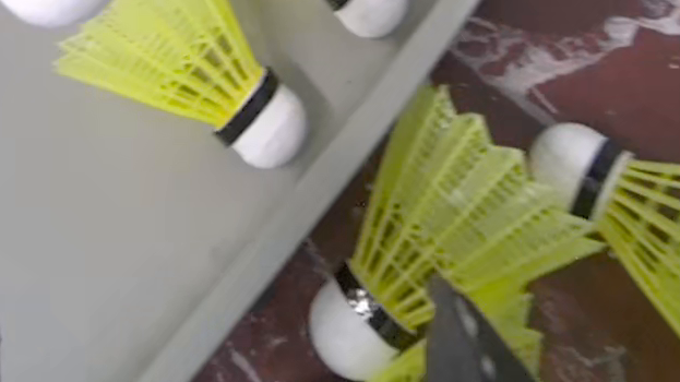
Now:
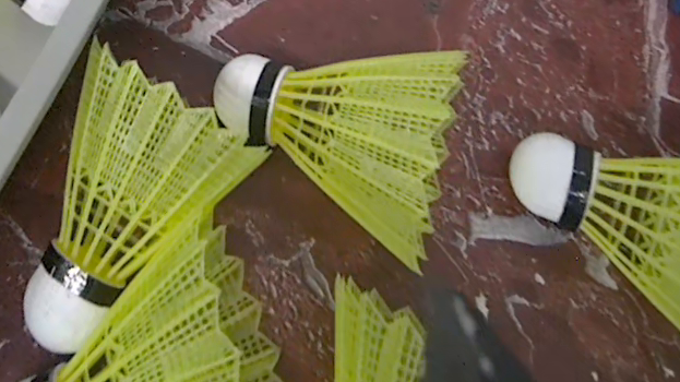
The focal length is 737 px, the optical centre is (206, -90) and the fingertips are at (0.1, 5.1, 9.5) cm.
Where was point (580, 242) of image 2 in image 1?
out of view
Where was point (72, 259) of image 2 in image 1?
[369, 288]
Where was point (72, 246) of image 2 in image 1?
[371, 276]
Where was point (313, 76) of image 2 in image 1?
[663, 174]
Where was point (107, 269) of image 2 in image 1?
[405, 312]
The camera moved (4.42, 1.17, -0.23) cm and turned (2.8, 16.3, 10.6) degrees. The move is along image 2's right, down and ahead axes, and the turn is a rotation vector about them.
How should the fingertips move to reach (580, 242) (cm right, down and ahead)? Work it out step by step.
Match in image 1: out of view, so can't triangulate
Estimated depth ≈ 24.9 cm
Right of the camera ≈ 12.7 cm
Down from the camera ≈ 10.5 cm
Offset = (right, down, depth) − fingertips = (12.7, 10.5, 24.9) − (0.1, 5.1, 9.5) = (12.6, 5.4, 15.4) cm
Between the fingers? no
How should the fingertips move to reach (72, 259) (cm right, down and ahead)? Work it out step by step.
Match in image 1: (369, 288)
Lens distortion: small
With the camera's turn undone = (369, 288) rotated by (-2.8, -16.3, -10.6) degrees = (228, 303)
Shift in x = 228 − 72 = 156 px
Pixels from centre = 228 − 206 = 22 px
Depth = (focal length × move right − pixels from centre × move ahead) / shift = (737 × 4.42 − 22 × (-0.23)) / 156 = (3257.54 − (-5.06)) / 156 = 3262.6 / 156 = 20.9 cm
Right of the camera ≈ -3.8 cm
Down from the camera ≈ 9.3 cm
Offset = (right, down, depth) − fingertips = (-3.8, 9.3, 20.9) − (0.1, 5.1, 9.5) = (-3.9, 4.2, 11.4) cm
Between the fingers? no
